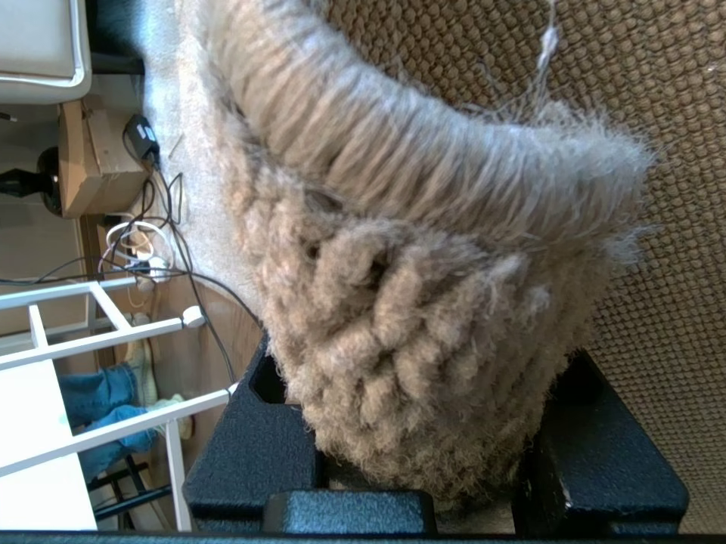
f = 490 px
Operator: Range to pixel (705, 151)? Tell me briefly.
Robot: Relative to the camera, pixel (705, 151) sits at a depth of 0.115 m.
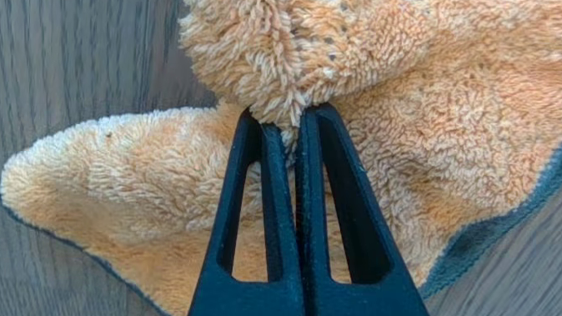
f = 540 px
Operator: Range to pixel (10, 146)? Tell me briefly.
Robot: Relative to the camera, pixel (10, 146) sits at a depth of 0.205 m.
